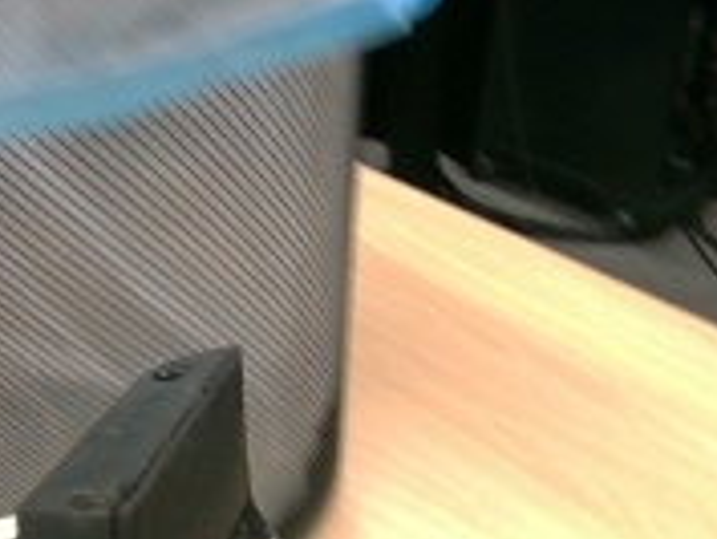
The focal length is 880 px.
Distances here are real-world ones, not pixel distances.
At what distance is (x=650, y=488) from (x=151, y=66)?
0.302 meters

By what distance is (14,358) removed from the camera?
0.282m

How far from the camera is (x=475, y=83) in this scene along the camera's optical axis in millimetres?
1842

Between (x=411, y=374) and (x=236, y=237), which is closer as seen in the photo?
(x=236, y=237)

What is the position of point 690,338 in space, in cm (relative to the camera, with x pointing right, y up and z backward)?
(20.0, -4.1, -51.1)

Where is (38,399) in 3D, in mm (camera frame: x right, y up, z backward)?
(-102, -42, -291)

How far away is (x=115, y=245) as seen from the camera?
27.0 cm

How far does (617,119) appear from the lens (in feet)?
5.824

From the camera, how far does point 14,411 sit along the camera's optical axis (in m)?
0.292

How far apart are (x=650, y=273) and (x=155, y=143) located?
5.590ft

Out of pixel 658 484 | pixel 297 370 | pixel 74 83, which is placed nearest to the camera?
pixel 74 83

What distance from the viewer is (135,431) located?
0.265ft

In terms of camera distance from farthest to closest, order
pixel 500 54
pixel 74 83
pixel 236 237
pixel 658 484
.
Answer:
pixel 500 54
pixel 658 484
pixel 236 237
pixel 74 83

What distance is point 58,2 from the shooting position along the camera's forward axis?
213mm

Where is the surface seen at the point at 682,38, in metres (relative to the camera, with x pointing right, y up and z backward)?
(0.619, 0.439, -1.661)

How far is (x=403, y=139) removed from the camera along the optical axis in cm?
186.7

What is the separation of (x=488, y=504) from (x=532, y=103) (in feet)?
4.992

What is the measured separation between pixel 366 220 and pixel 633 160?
4.298 feet

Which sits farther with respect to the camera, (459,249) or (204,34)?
(459,249)

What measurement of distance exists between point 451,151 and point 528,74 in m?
0.230

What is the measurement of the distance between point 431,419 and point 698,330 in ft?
0.616

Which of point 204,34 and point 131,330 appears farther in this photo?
point 131,330

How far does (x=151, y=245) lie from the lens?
10.80 inches
